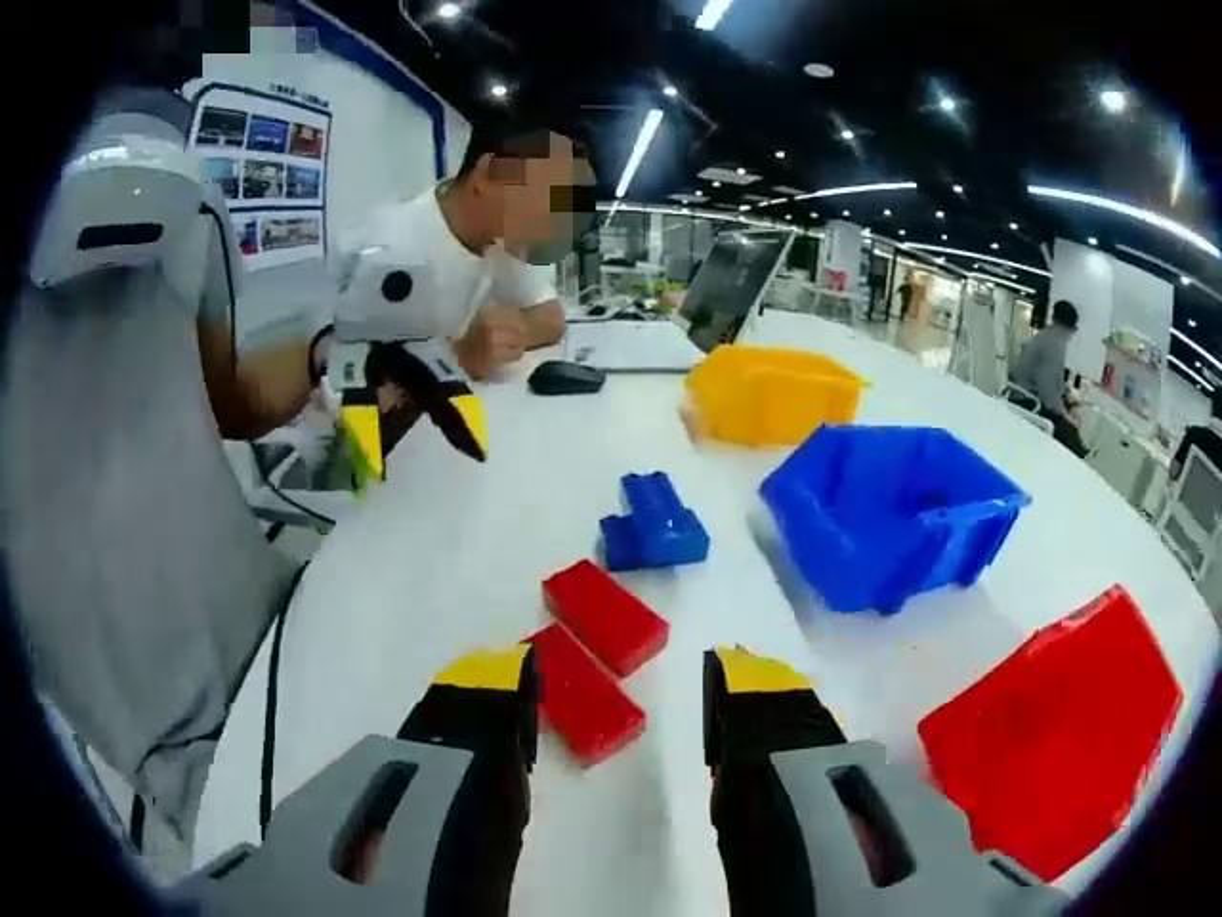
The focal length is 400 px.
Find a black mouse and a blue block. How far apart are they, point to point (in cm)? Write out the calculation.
Black mouse: at (558, 377), depth ≈ 48.8 cm
Blue block: at (659, 533), depth ≈ 21.7 cm
Offset in the image plane ≈ 17.4 cm
Depth offset = 48.8 - 21.7 = 27.1 cm
Straight-line distance = sqrt(offset in the image plane^2 + depth offset^2) = sqrt(17.4^2 + 27.1^2) = 32.2 cm
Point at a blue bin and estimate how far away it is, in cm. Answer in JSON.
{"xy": [888, 514], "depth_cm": 27.6}
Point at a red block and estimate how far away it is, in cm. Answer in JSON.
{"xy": [604, 616], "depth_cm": 18.3}
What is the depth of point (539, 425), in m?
0.416
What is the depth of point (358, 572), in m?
0.216
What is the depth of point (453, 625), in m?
0.191
